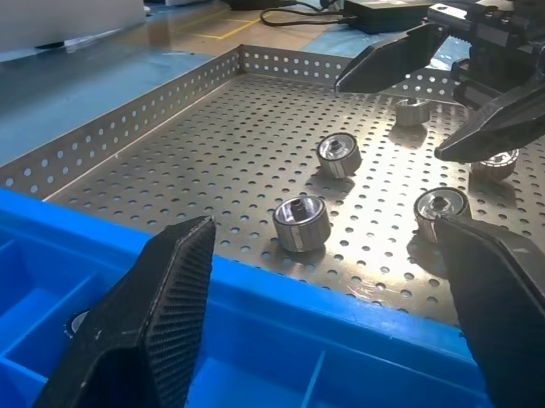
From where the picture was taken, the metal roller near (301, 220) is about 262 mm away.
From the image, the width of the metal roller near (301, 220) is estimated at 36 mm.
